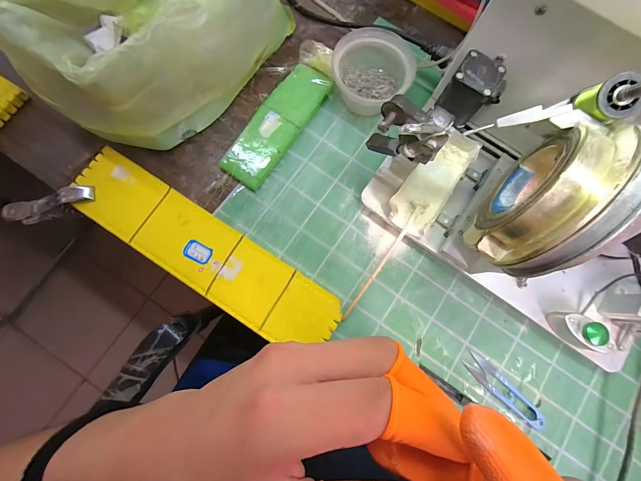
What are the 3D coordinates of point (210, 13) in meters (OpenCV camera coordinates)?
(-0.112, -0.231, 0.293)

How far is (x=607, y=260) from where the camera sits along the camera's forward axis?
343 millimetres

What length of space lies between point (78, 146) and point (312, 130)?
0.299 m

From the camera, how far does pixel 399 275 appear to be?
0.350m

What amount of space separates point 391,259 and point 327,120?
0.202 metres

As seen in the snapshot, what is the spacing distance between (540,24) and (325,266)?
302 mm

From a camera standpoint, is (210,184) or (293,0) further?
(293,0)

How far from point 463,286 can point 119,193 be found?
426 millimetres

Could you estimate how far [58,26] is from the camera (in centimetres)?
30.4

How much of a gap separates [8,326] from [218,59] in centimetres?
123.5

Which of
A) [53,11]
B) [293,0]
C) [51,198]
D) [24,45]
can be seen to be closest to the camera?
[24,45]

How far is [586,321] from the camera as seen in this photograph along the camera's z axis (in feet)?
0.975

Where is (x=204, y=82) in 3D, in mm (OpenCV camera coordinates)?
(-135, -182, 331)

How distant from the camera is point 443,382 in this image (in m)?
0.325

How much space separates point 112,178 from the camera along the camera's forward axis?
339 mm

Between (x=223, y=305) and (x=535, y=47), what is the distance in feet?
1.313

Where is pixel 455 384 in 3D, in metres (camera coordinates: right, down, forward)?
(0.154, 0.164, 0.327)

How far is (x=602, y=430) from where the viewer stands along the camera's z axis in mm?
328

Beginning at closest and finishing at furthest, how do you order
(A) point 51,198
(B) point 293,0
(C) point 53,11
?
(C) point 53,11
(A) point 51,198
(B) point 293,0

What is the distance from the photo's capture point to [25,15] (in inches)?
10.85

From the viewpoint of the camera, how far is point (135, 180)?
0.343m

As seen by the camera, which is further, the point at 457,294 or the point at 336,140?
the point at 336,140
